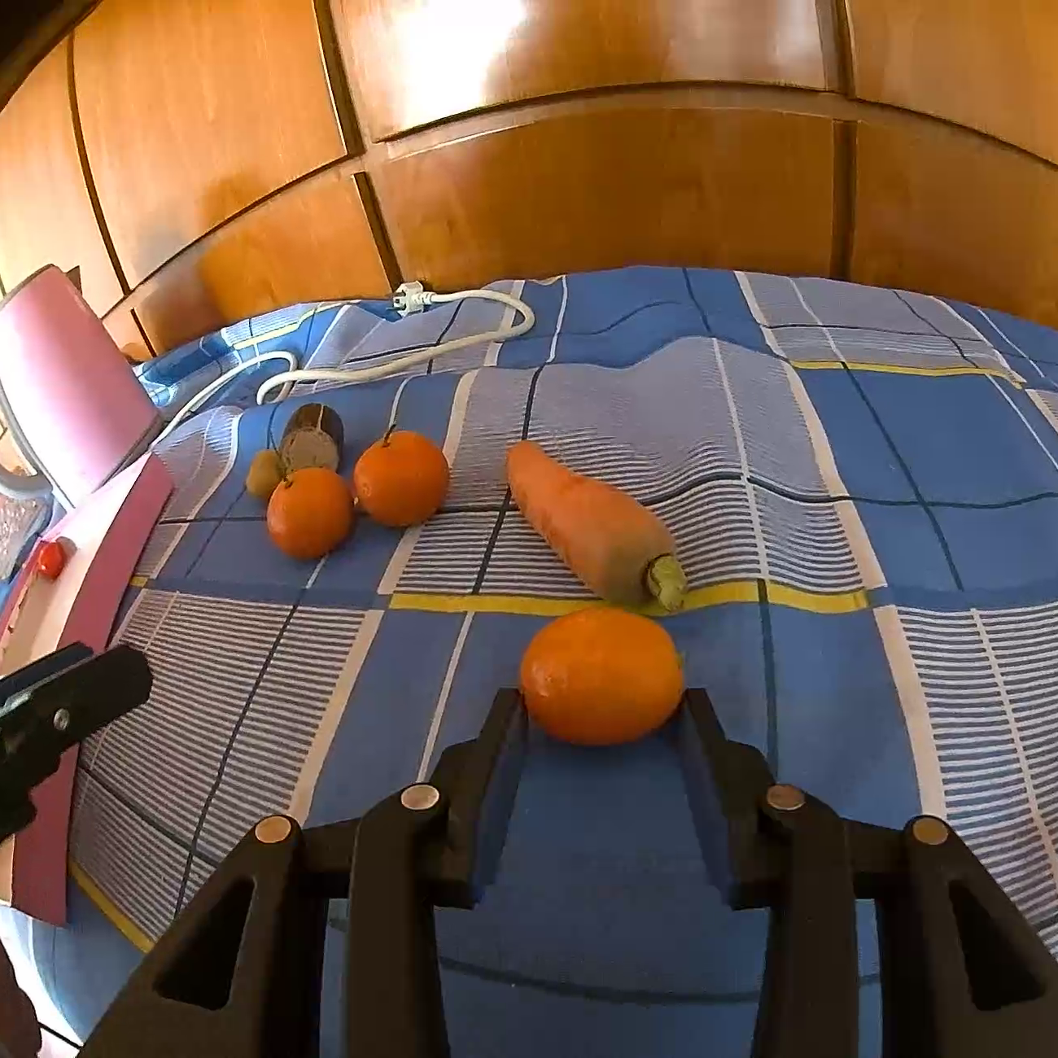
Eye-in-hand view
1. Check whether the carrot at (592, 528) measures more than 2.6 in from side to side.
nope
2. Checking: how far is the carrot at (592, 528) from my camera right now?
Depth: 14.5 cm.
